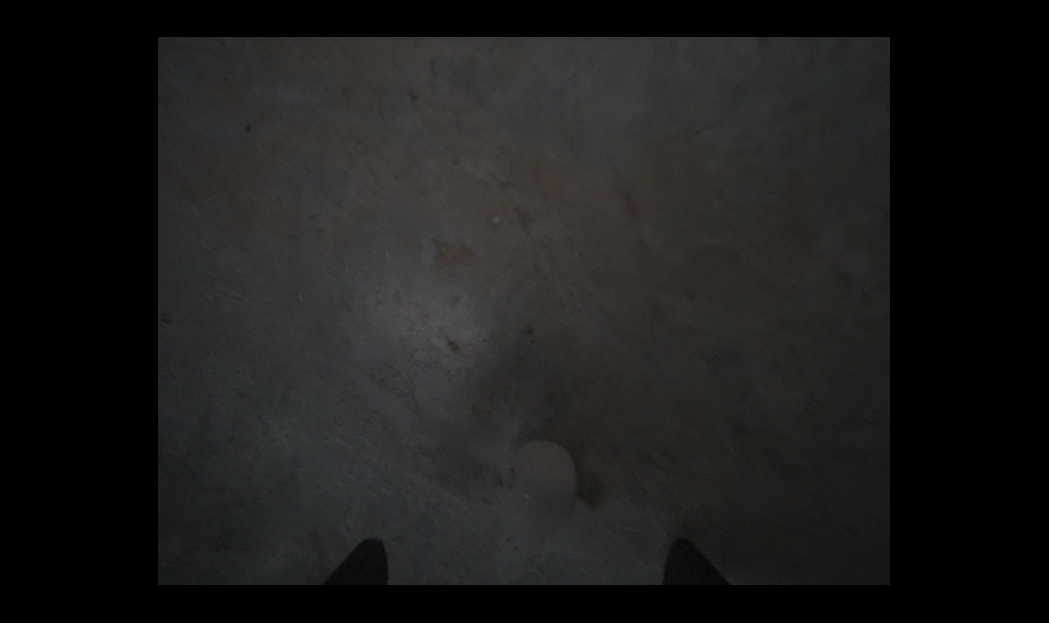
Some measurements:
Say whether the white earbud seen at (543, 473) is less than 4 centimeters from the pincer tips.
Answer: Yep.
